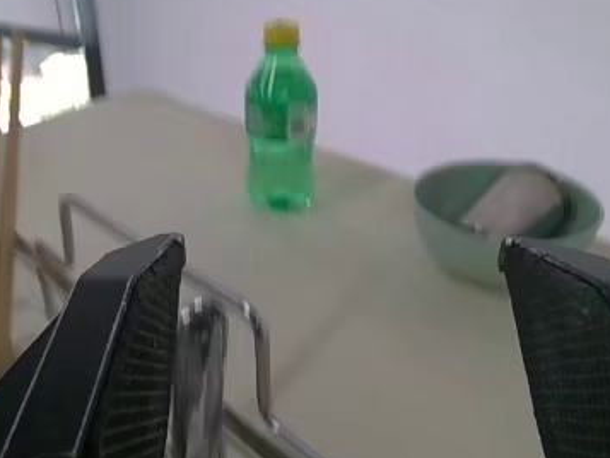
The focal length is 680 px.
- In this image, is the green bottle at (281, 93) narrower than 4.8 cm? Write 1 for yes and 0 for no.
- 0
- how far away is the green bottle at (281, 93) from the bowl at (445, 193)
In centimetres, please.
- roughly 16.5 cm
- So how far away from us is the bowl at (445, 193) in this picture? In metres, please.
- roughly 0.578 m
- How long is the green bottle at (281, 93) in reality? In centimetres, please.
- roughly 17.0 cm
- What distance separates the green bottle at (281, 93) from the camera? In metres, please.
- roughly 0.569 m
